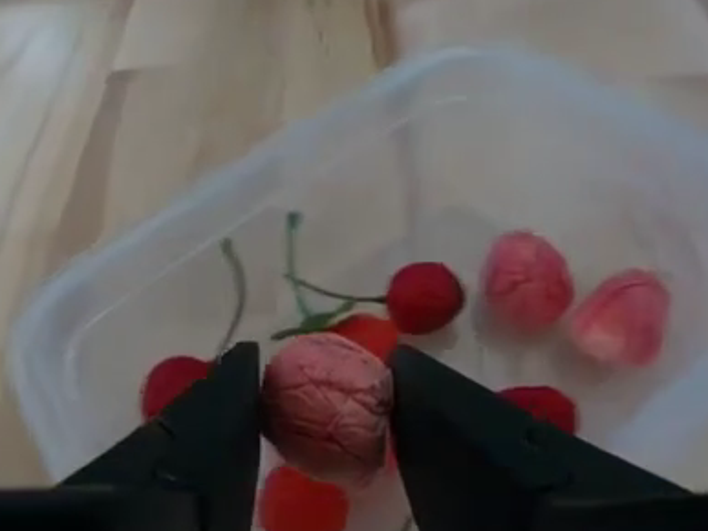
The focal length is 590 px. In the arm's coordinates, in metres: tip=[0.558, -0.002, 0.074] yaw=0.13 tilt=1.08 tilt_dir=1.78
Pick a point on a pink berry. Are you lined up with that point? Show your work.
Pink berry: at (324, 403)
Going straight down, the gripper lands at: (324, 378)
Gap right in the picture ≈ 0.001 m
Gap up in the picture ≈ -0.010 m
Picture right, in the arm's axes = (cos(yaw), sin(yaw)) = (cos(0.13), sin(0.13)) = (0.992, 0.130)
Picture up, in the arm's axes = (-sin(yaw), cos(yaw)) = (-0.130, 0.992)
Move = gap right × picture right + gap up × picture up = 0.001 × (0.992, 0.130) + (-0.010) × (-0.130, 0.992) = (0.002, -0.010) m
New position = tip + move = (0.558, -0.002) + (0.002, -0.010) = (0.560, -0.012) m
Distance to move = √(0.002² + (-0.010)²) = 0.010 m
Lined up (within 0.02 m)? 0.010 < 0.02, so yes
